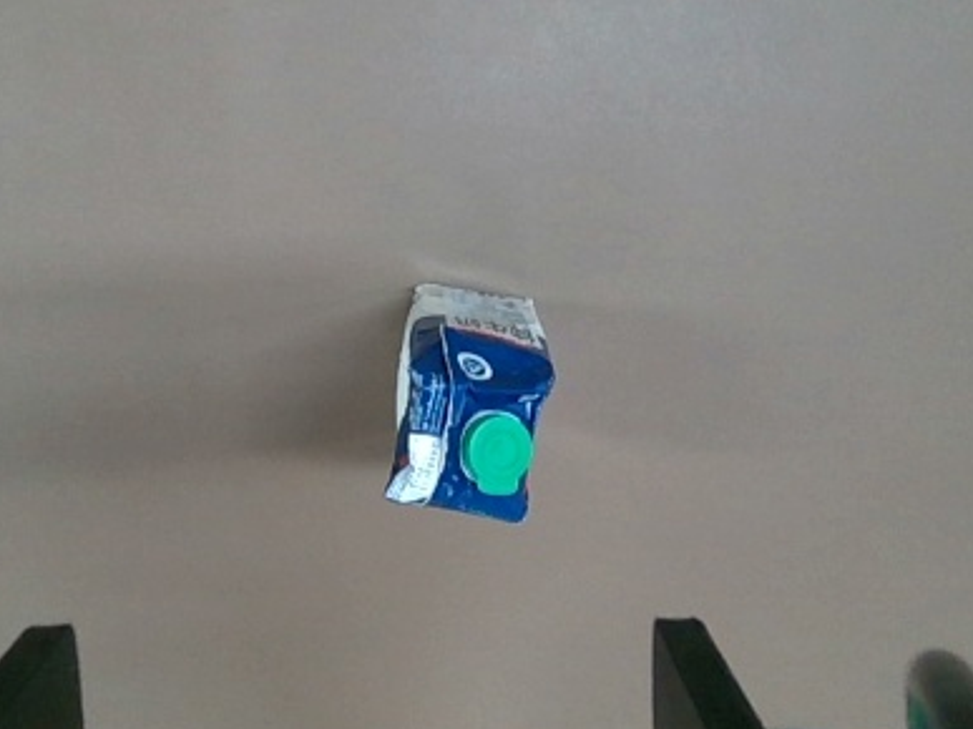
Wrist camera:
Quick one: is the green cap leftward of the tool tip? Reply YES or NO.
NO.
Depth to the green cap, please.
Its depth is about 42.9 centimeters.
